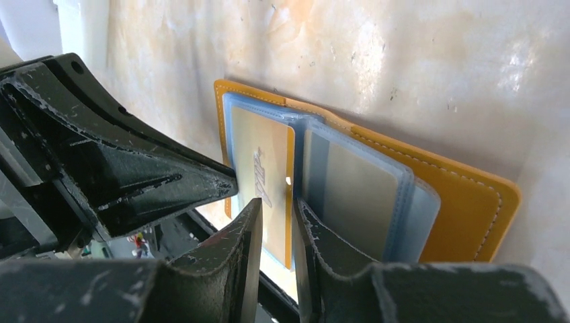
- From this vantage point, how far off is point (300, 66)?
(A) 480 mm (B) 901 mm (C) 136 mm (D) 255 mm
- C
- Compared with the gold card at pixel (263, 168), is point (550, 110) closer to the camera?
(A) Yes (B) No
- A
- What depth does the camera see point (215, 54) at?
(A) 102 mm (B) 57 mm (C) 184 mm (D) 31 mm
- C
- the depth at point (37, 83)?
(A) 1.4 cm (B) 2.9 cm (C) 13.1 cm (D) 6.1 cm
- C
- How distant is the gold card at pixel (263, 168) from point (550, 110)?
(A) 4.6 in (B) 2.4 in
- A
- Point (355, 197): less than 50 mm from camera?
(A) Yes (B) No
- B
